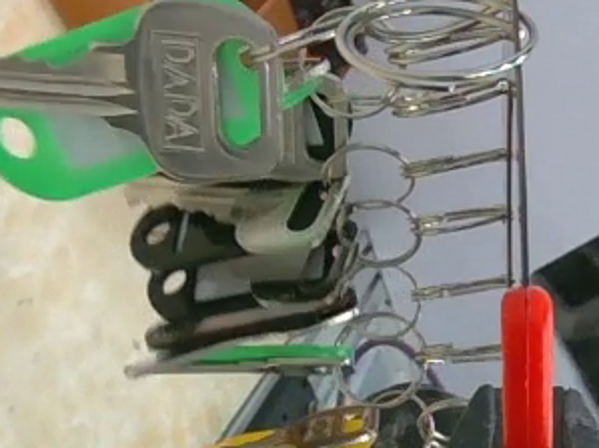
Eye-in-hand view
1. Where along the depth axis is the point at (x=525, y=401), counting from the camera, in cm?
9.8cm.
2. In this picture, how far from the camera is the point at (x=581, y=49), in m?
0.677m.
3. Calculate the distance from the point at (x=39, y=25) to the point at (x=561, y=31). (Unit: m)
0.390m.
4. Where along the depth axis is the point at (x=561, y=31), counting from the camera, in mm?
677mm.
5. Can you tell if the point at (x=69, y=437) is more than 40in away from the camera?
Nope.
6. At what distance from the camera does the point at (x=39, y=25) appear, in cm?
47.9cm.
